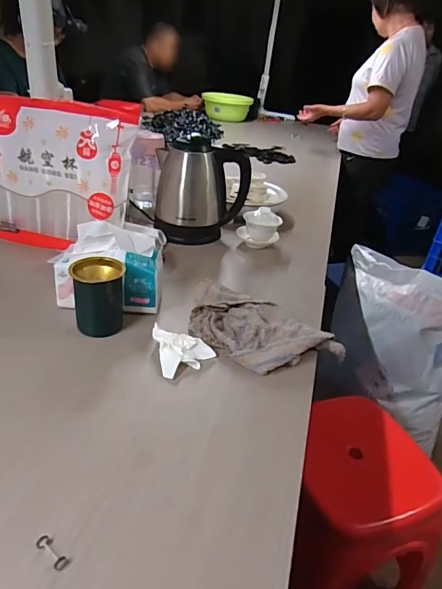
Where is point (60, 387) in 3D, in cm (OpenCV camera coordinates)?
(-20.4, 11.9, 52.5)

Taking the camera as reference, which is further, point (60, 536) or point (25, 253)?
point (25, 253)

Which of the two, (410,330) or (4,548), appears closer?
(4,548)

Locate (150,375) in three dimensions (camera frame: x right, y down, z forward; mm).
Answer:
(-96, 110, 560)

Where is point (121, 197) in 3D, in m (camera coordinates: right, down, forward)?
(-0.192, -0.186, 0.793)

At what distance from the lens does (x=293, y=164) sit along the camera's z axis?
5.766ft

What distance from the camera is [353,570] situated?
0.710m

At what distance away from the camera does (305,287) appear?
81.8cm

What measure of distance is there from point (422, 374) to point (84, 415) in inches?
35.02

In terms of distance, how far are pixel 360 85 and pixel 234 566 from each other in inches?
80.27

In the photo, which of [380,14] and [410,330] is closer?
[410,330]

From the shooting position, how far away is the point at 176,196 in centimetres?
91.6

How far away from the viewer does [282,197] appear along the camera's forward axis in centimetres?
115.5

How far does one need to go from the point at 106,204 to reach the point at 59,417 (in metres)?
0.433

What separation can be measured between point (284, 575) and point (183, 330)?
0.364 m

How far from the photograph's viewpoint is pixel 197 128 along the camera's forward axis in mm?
2036

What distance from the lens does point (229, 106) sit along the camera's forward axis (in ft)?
8.063

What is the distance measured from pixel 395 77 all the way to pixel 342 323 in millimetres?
1220

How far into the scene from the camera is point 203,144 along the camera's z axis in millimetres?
878

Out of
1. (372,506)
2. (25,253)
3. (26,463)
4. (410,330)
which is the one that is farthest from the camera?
(410,330)

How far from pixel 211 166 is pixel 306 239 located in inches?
11.59

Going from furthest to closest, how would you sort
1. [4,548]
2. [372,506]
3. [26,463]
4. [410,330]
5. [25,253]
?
[410,330] > [25,253] > [372,506] > [26,463] > [4,548]

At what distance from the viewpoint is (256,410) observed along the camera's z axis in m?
0.524
